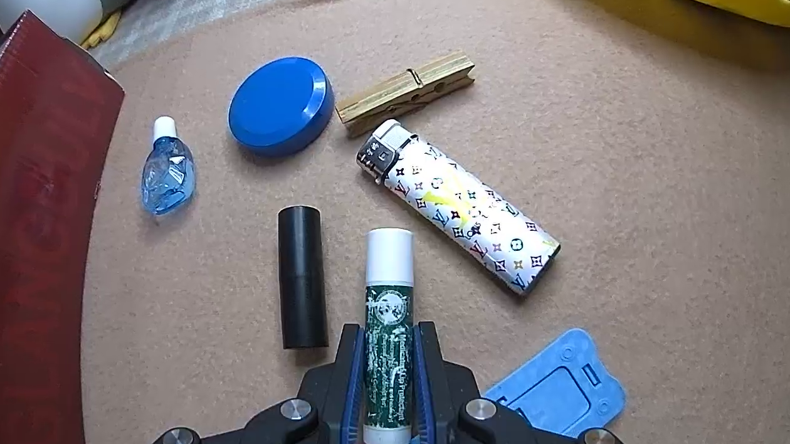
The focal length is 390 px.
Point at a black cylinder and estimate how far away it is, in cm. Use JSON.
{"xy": [300, 242], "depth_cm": 13.7}
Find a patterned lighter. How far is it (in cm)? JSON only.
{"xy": [411, 169], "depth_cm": 14.0}
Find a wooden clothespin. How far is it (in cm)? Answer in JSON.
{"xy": [411, 89], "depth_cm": 14.9}
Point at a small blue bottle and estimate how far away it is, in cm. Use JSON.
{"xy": [167, 174], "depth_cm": 16.1}
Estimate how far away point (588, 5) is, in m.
0.159
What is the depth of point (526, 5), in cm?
16.6
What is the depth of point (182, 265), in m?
0.162
